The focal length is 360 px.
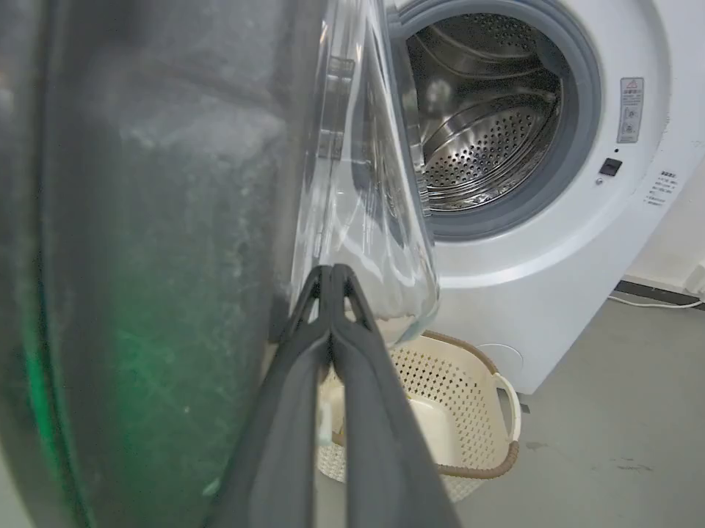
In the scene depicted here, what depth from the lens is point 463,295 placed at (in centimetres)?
60.2

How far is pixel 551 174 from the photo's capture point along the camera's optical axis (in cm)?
50.5

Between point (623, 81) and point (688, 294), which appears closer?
point (623, 81)

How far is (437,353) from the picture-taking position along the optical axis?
64.2 centimetres

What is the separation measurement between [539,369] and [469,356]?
161 millimetres

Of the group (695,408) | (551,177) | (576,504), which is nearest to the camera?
(551,177)

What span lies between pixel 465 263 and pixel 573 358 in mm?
501

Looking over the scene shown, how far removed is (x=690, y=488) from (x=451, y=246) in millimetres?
639

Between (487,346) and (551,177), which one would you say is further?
(487,346)

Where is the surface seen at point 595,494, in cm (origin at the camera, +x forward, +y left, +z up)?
(60.7, -41.1, -39.1)

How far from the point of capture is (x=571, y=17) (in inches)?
15.71

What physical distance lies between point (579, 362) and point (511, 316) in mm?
404

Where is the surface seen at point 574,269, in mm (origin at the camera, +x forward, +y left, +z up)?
(550, -335, -9)

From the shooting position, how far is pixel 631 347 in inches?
37.24

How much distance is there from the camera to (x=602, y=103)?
44.3 cm

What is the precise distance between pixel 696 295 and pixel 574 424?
30.23 inches

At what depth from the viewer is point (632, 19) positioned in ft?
1.275

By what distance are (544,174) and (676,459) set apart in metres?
0.643

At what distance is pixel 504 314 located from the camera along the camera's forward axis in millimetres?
614

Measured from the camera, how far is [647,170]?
0.460 m

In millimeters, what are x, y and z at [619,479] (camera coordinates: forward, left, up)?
(637, -474, -384)

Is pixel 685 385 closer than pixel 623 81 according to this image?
No

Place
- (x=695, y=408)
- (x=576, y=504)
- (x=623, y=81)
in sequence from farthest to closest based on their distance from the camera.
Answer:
(x=695, y=408)
(x=576, y=504)
(x=623, y=81)
